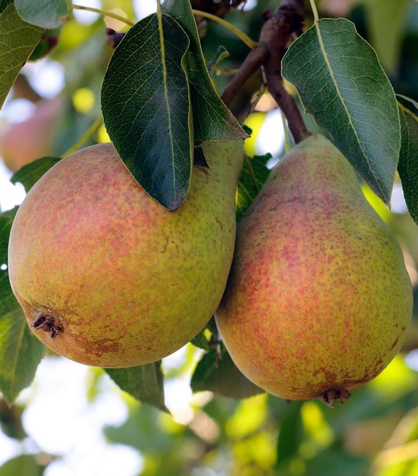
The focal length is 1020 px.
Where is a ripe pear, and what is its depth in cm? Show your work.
Pixel: (313, 281)
Edges: (313, 397), (316, 135)
Size in pixels = √((316 - 313)² + (397 - 135)²) = 262 px
Physical size ≈ 9.5 cm
Distance from the camera = focal length · physical size / size in pixels = 1020 · 9.5 / 262 = 37.0 cm
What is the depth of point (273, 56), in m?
0.438
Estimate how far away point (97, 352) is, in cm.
35.1
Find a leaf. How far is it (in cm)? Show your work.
Pixel: (152, 108)
Edges: (143, 19), (162, 205)
Size in pixels = √((162 - 143)² + (205 - 19)²) = 187 px
Physical size ≈ 6.6 cm
Distance from the camera = focal length · physical size / size in pixels = 1020 · 6.6 / 187 = 36.0 cm
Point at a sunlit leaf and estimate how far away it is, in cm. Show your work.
Pixel: (348, 98)
Edges: (313, 25), (388, 203)
Size in pixels = √((388 - 313)² + (203 - 25)²) = 193 px
Physical size ≈ 7.0 cm
Distance from the camera = focal length · physical size / size in pixels = 1020 · 7.0 / 193 = 37.0 cm
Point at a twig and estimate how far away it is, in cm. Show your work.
Pixel: (244, 73)
Edges: (223, 101), (264, 46)
Size in pixels = √((264 - 223)² + (101 - 46)²) = 69 px
Physical size ≈ 2.8 cm
Distance from the camera = focal length · physical size / size in pixels = 1020 · 2.8 / 69 = 41.4 cm
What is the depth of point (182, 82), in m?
0.361
